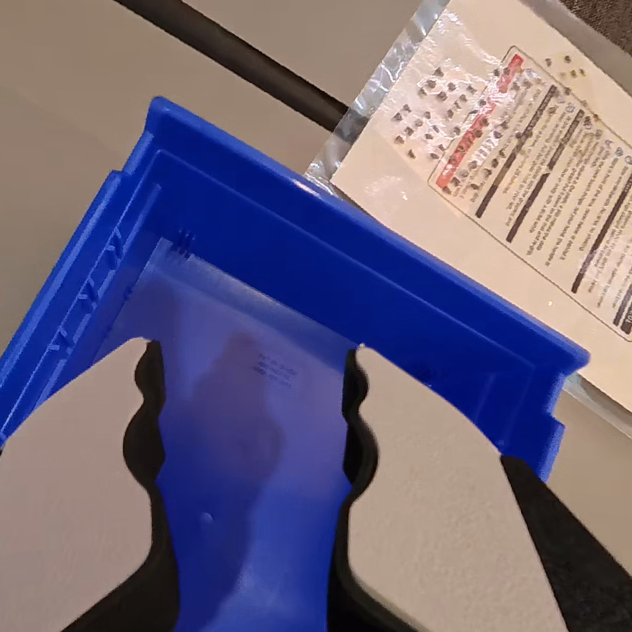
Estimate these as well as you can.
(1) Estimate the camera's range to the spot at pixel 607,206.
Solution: 0.415 m
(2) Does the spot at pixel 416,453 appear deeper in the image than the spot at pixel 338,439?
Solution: no
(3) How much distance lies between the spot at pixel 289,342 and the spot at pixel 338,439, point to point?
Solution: 0.064 m
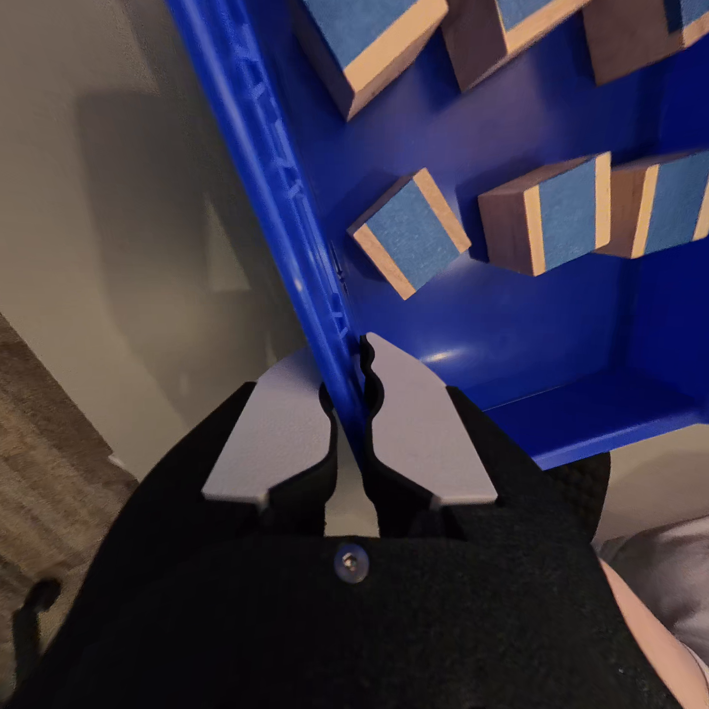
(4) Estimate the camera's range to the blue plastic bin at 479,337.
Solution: 0.195 m
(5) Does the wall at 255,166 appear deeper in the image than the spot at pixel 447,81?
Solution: no
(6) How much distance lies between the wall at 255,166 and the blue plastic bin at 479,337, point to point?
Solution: 0.167 m
